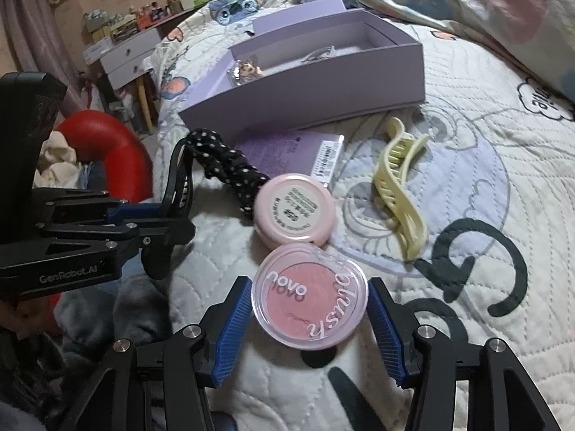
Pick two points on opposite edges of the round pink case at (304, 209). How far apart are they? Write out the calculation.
Real size ≈ 4.8 cm
Opposite edges: (253, 213), (335, 208)
Apparent size = sqrt((335 - 253)^2 + (213 - 208)^2) = 82 px
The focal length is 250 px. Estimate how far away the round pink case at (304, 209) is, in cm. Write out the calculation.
Depth = focal length * real size / apparent size = 250 * 4.8 / 82 = 14.6 cm
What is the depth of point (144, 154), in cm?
74.0
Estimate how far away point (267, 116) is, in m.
0.207
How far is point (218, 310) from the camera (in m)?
0.089
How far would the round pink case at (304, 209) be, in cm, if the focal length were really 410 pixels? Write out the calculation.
Depth = focal length * real size / apparent size = 410 * 4.8 / 82 = 24.0 cm
